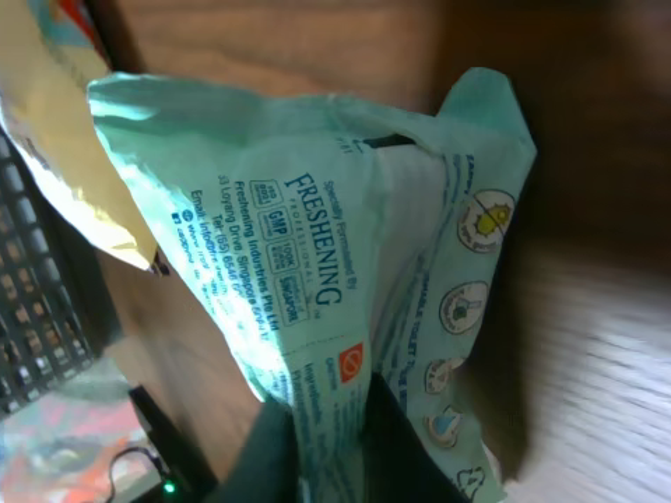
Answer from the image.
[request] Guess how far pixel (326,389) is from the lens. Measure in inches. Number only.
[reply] 3.0
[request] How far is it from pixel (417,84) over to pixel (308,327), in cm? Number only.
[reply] 6.5
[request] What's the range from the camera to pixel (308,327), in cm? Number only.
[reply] 7.2
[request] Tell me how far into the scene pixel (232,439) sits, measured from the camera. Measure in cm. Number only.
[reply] 34.8
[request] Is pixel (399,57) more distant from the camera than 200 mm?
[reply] no
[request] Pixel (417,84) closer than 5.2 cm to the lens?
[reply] no
